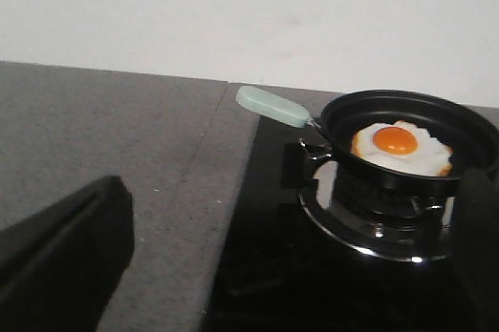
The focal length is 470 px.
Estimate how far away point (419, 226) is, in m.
0.415
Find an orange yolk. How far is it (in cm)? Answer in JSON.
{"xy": [394, 140], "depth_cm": 42.3}
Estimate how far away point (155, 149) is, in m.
0.523
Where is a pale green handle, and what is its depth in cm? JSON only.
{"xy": [253, 98], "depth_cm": 38.5}
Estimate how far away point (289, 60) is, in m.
0.697
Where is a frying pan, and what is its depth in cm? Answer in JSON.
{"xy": [474, 140], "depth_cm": 44.9}
